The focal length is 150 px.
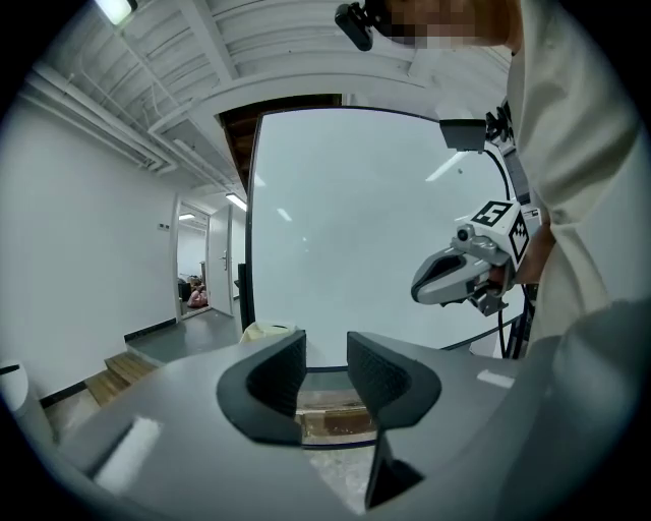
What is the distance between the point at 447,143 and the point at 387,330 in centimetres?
73.5

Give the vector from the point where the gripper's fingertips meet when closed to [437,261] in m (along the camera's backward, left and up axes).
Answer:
(-0.087, -0.160, 0.052)

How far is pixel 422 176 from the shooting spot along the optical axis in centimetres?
42.2

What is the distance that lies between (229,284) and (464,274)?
118.62 inches

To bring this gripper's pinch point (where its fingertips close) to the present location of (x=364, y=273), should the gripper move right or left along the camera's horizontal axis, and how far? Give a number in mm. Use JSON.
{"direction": "right", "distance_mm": 103}

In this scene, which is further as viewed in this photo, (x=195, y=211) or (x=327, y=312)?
(x=195, y=211)

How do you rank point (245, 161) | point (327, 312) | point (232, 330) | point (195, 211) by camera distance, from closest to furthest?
point (327, 312) → point (245, 161) → point (232, 330) → point (195, 211)

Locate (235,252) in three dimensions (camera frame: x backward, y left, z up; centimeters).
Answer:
(-293.4, 184.6, 15.1)

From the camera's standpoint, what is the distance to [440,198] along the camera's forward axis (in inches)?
16.52

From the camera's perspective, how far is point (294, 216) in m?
0.42

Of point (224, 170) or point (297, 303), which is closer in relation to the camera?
point (297, 303)

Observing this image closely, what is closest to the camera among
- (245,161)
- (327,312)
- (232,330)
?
(327,312)

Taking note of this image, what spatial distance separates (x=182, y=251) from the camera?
2.99 metres

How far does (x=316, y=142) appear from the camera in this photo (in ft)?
1.40

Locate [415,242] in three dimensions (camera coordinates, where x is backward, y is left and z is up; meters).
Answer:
(-0.415, -0.270, 0.052)

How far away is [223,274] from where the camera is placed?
2.51m

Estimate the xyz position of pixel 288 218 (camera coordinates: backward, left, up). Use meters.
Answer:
(-0.417, 0.101, 0.118)

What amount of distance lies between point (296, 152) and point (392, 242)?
1.334 feet

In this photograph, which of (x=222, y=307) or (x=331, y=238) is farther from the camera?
(x=222, y=307)

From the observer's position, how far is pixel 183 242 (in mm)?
3019

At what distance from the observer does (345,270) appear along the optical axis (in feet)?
1.35

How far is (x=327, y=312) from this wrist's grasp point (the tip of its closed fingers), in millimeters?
312

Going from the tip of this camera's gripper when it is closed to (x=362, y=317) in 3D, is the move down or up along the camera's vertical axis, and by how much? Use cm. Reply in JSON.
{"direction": "down", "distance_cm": 10.9}

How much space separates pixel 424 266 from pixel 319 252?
0.868ft

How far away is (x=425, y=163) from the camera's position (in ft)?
1.39

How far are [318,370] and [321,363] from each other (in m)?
0.03

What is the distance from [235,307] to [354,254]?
3220 millimetres
